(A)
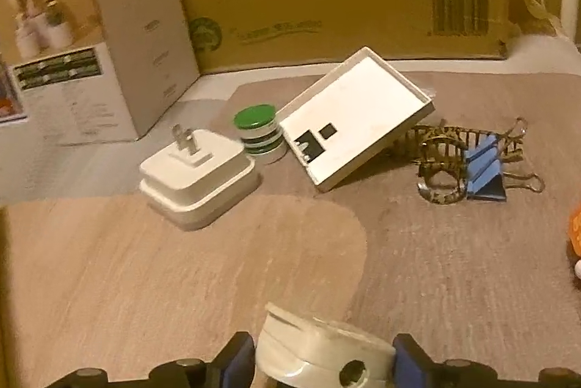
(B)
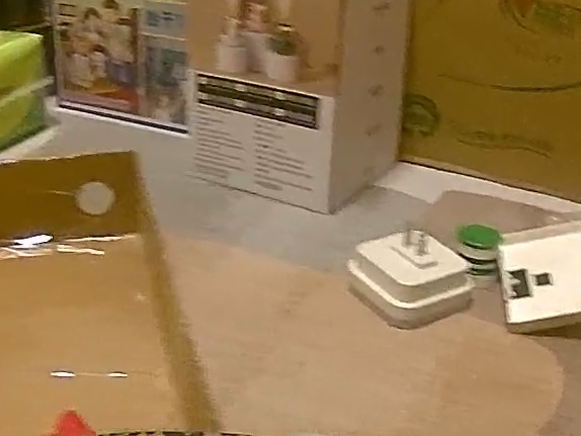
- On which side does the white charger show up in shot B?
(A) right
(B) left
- A
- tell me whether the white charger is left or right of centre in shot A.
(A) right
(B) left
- B
